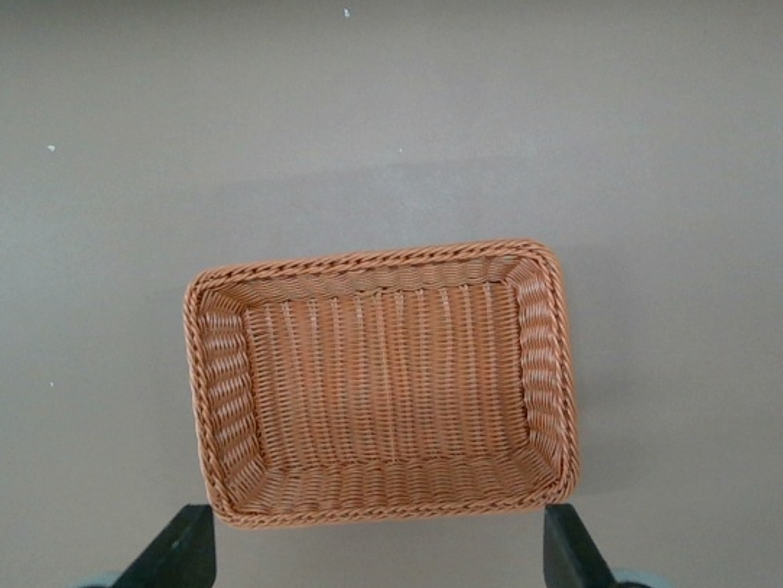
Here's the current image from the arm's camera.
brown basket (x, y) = (224, 429)
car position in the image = not found
